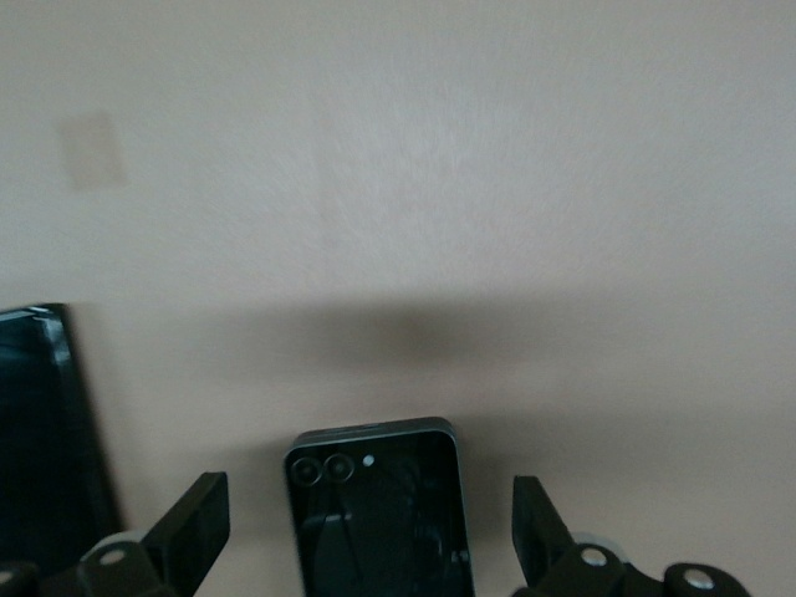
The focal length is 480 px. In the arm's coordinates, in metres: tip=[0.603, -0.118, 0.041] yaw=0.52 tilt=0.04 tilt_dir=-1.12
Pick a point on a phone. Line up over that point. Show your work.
Phone: pixel (374, 490)
Where the gripper would land: (375, 453)
Error right in the image: about 0.000 m
Error up in the image: about -0.015 m
Image right, in the arm's axes = (cos(yaw), sin(yaw)) = (cos(0.52), sin(0.52)) = (0.868, 0.497)
Image up, in the arm's axes = (-sin(yaw), cos(yaw)) = (-0.497, 0.868)
Move = error right * image right + error up * image up = 0.000 * (0.868, 0.497) + (-0.015) * (-0.497, 0.868) = (0.007, -0.013) m
Target = tip + move = (0.603, -0.118) + (0.007, -0.013) = (0.610, -0.131) m
Distance to move = sqrt(0.007^2 + (-0.013)^2) = 0.015 m
Lined up before the move (within 0.02 m)? 0.015 < 0.02, so yes
